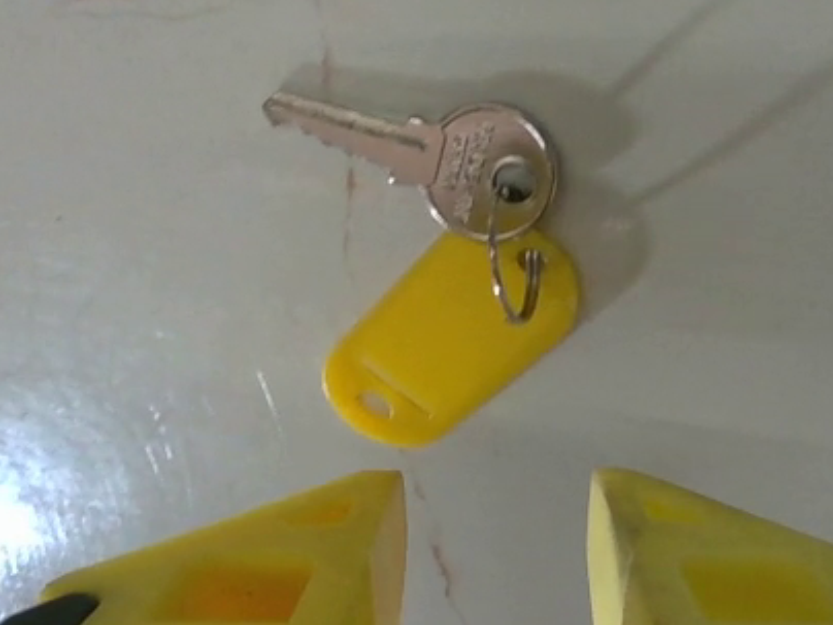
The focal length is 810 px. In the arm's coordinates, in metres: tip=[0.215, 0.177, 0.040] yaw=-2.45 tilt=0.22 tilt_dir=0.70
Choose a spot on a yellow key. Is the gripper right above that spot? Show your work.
Yellow key: pixel (434, 349)
Where the gripper would land: (536, 375)
Error right in the picture ≈ -0.015 m
Error up in the picture ≈ 0.002 m
Picture right, in the arm's axes = (cos(yaw), sin(yaw)) = (cos(-2.45), sin(-2.45)) = (-0.770, -0.638)
Picture up, in the arm's axes = (-sin(yaw), cos(yaw)) = (0.638, -0.770)
Move = error right × picture right + error up × picture up = -0.015 × (-0.770, -0.638) + 0.002 × (0.638, -0.770) = (0.013, 0.008) m
Target = tip + move = (0.215, 0.177) + (0.013, 0.008) = (0.228, 0.185) m
Length of the move = √(0.013² + 0.008²) = 0.015 m
Lined up (within 0.02 m)? 0.015 < 0.02, so yes
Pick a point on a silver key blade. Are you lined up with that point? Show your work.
Silver key blade: pixel (411, 149)
Where the gripper would land: (536, 375)
Error right in the picture ≈ -0.018 m
Error up in the picture ≈ 0.033 m
Picture right, in the arm's axes = (cos(yaw), sin(yaw)) = (cos(-2.45), sin(-2.45)) = (-0.770, -0.638)
Picture up, in the arm's axes = (-sin(yaw), cos(yaw)) = (0.638, -0.770)
Move = error right × picture right + error up × picture up = -0.018 × (-0.770, -0.638) + 0.033 × (0.638, -0.770) = (0.035, -0.014) m
Target = tip + move = (0.215, 0.177) + (0.035, -0.014) = (0.250, 0.163) m
Length of the move = √(0.035² + (-0.014)²) = 0.038 m
Lined up (within 0.02 m)? 0.038 ≥ 0.02, so no
